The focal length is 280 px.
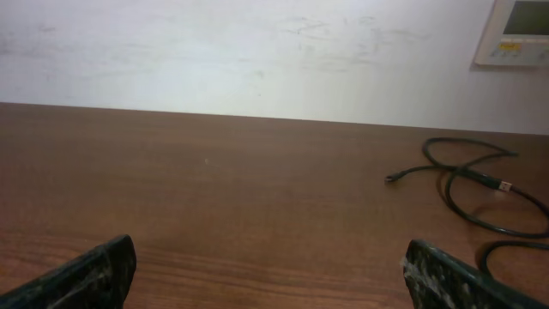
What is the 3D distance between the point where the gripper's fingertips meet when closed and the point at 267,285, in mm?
200

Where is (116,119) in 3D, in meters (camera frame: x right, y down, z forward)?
(-0.339, -0.073, 0.602)

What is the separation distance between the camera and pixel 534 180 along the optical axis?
1.452ft

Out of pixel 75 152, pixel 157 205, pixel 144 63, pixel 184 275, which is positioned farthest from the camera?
pixel 144 63

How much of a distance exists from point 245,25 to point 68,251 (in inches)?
18.31

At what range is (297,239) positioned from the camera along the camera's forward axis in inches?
12.73

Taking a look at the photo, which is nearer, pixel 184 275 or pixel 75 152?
pixel 184 275

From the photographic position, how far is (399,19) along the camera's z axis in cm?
51.3

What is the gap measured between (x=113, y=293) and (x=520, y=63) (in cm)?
70.7

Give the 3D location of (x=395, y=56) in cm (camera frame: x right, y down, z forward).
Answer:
(24.3, -19.1, 54.5)

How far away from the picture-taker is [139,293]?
0.854 feet

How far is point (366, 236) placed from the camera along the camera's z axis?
33.0 centimetres

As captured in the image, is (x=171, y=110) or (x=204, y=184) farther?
(x=171, y=110)

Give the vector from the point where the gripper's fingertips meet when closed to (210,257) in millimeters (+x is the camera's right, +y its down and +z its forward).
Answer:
(-66, 77, 204)

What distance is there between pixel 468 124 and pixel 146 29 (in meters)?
0.708

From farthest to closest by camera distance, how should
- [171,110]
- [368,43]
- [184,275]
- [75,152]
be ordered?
[171,110]
[368,43]
[75,152]
[184,275]

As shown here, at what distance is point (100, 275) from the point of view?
0.076 metres

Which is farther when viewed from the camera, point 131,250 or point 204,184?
point 204,184

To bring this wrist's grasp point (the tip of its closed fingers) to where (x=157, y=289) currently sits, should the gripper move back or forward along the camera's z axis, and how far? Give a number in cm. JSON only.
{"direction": "forward", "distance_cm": 16.9}

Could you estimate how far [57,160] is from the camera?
45.8 cm

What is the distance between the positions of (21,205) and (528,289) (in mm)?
590

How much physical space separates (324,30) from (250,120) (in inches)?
9.28

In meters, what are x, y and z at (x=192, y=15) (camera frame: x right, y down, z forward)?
(-0.156, -0.271, 0.543)

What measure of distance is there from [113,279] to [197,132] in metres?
0.493

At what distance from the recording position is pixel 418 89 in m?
0.571

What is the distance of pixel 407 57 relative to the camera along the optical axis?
544 millimetres

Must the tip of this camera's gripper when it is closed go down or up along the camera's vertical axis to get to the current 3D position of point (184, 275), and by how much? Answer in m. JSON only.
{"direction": "down", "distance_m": 0.088}
